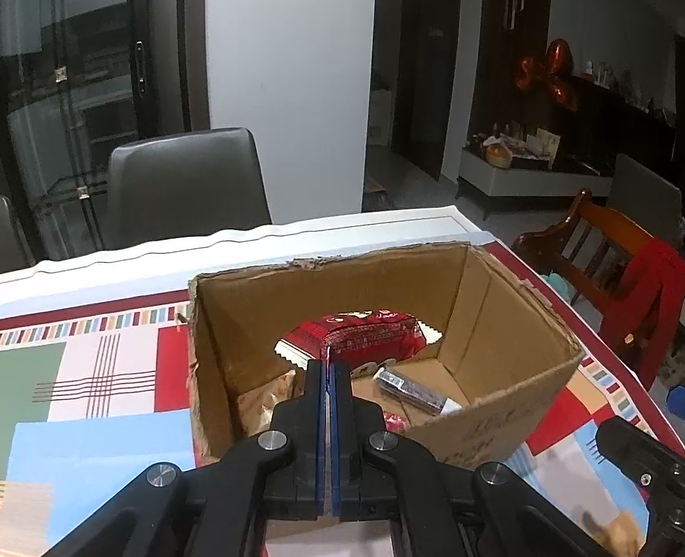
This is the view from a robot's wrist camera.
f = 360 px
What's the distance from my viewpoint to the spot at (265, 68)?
106.1 centimetres
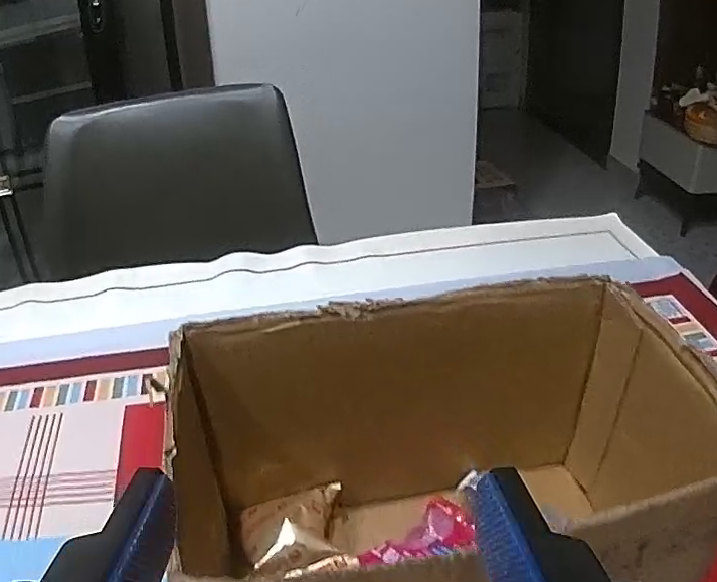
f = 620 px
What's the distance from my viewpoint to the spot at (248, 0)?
116.8 centimetres
